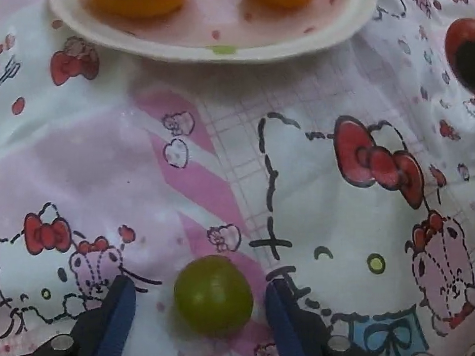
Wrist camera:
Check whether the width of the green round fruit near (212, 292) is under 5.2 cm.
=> Yep
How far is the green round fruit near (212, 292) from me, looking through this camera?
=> Around 10.7 cm
